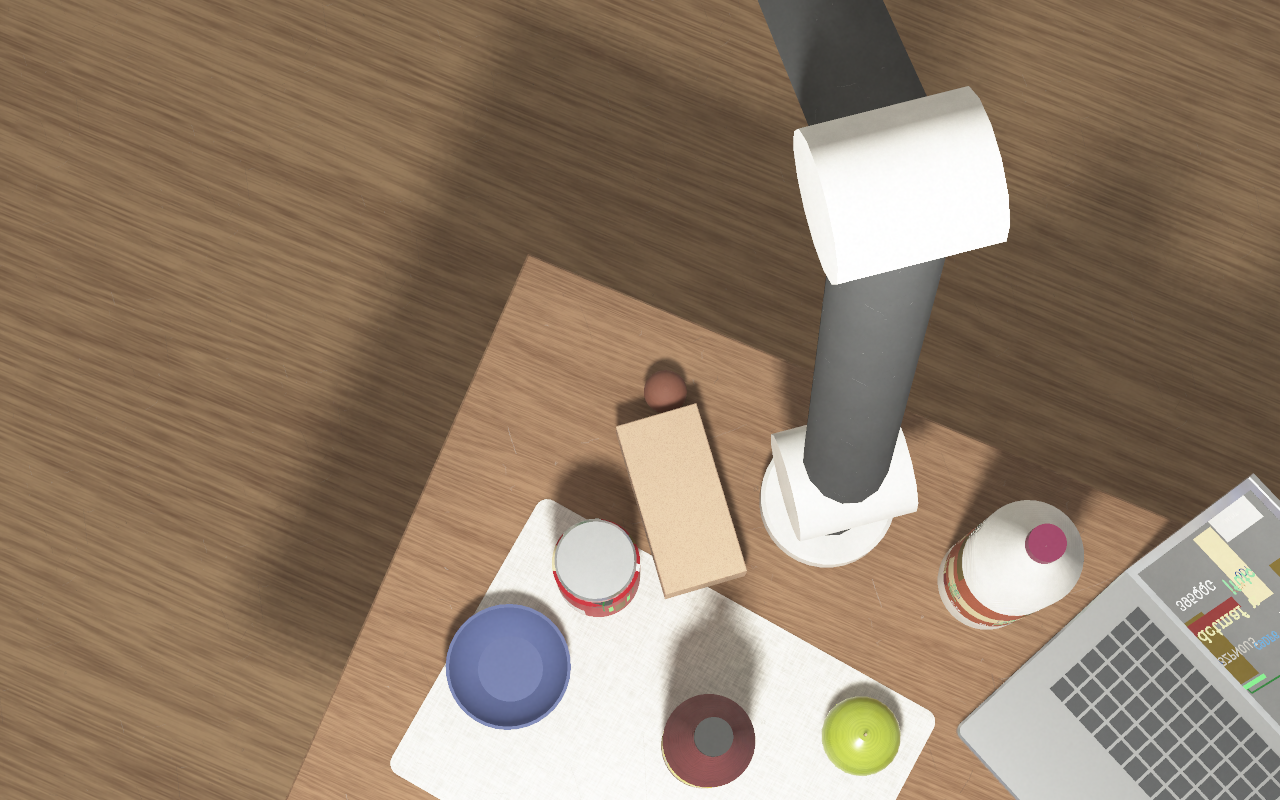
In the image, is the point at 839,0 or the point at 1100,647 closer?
the point at 839,0

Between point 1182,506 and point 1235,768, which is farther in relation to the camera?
point 1182,506

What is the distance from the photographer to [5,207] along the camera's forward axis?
2.873m

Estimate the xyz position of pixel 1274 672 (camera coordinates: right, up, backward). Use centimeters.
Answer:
(56.0, -24.0, -192.5)

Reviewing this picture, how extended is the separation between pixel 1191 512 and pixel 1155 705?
87.7 cm

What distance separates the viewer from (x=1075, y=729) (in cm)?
196.4

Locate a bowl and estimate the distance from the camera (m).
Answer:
(508,667), 1.980 m

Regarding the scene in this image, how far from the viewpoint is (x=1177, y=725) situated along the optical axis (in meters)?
1.963

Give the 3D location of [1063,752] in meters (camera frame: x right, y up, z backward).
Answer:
(0.380, -0.317, -1.960)

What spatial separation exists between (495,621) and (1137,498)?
113.3 cm

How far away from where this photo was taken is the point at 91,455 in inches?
110.79

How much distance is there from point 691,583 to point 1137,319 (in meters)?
1.113

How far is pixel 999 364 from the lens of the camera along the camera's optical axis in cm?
283.5

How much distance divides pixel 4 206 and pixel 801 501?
4.905ft

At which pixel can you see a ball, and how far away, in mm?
[665, 391], 1991 mm

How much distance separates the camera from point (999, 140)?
2.889 meters

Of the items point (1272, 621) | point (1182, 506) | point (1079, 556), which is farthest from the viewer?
point (1182, 506)

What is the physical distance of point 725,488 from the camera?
2.015m

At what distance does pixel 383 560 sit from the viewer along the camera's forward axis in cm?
278.9
